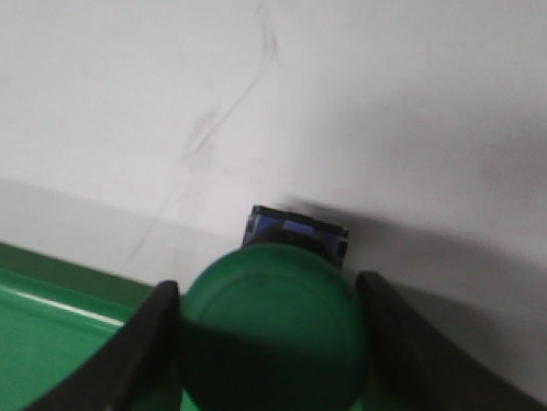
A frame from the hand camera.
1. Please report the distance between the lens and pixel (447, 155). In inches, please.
approx. 7.2 in
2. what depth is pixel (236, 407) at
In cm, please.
approx. 10.5 cm
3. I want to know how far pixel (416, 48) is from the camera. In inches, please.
approx. 7.2 in
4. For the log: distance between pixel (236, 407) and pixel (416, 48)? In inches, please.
approx. 5.2 in
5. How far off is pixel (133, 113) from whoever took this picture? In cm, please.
approx. 19.8 cm
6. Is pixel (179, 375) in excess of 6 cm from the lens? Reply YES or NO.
YES
